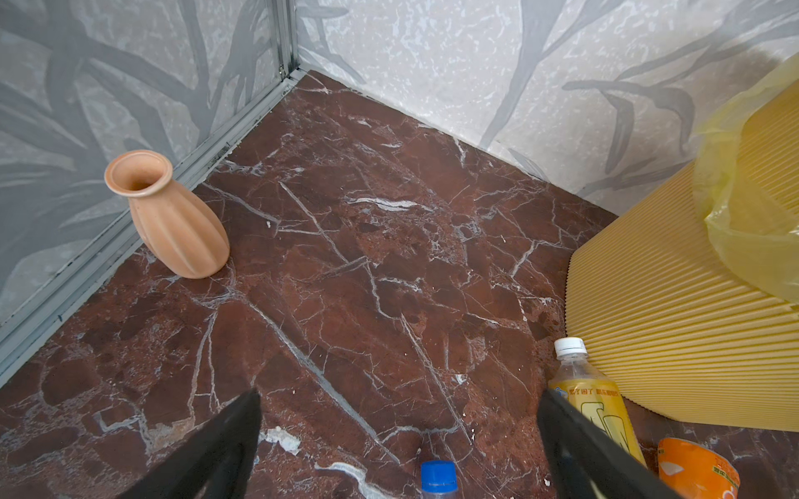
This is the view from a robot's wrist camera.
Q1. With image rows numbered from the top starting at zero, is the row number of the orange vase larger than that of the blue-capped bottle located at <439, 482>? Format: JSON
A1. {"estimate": "no"}

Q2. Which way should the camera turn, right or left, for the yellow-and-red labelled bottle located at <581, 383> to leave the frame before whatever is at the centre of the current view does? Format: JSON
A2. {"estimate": "left"}

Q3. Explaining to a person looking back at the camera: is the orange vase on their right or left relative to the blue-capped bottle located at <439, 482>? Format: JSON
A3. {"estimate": "right"}

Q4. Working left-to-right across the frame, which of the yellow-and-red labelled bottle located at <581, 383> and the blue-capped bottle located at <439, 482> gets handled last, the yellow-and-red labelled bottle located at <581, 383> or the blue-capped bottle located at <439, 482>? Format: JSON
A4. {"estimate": "the yellow-and-red labelled bottle"}

